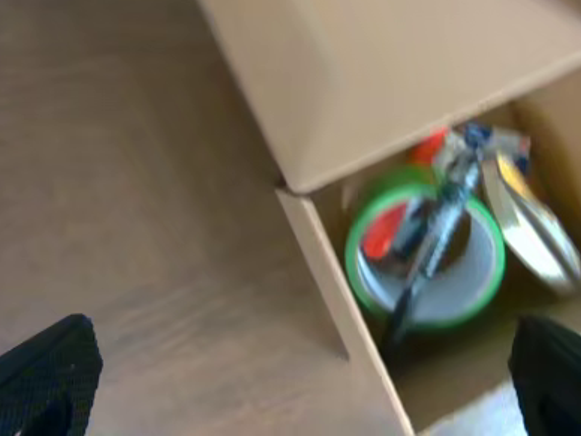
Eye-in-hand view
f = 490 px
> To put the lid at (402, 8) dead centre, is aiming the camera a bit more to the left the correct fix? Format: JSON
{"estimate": "no"}
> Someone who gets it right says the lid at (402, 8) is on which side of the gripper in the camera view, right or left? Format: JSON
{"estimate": "right"}
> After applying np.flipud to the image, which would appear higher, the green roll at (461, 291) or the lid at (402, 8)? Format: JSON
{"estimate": "the green roll"}
